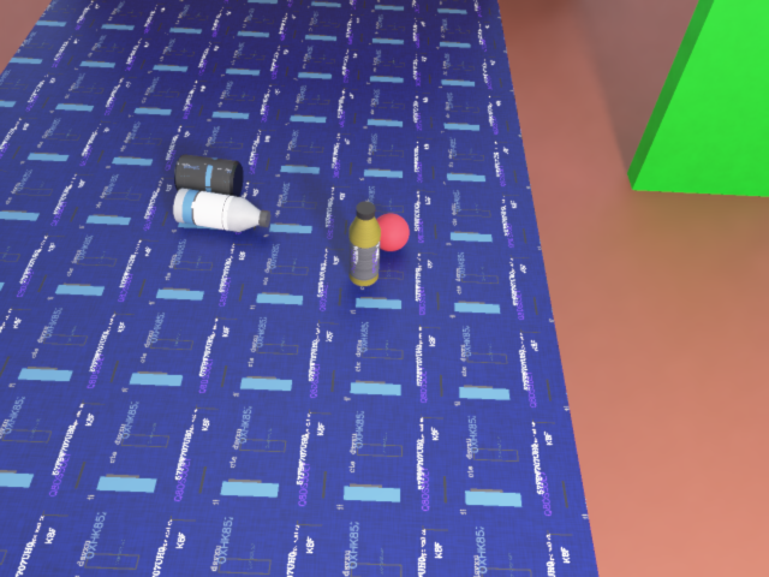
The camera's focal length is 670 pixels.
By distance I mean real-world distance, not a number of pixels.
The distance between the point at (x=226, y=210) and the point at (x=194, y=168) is 11.6 cm.
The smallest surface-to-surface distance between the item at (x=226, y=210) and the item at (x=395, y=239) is 18.6 cm.
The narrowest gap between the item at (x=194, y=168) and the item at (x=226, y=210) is 0.8 cm.
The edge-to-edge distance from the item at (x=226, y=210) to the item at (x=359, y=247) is 16.9 cm.
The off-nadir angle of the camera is 40°.
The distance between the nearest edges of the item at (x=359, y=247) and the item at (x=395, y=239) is 2.6 cm.
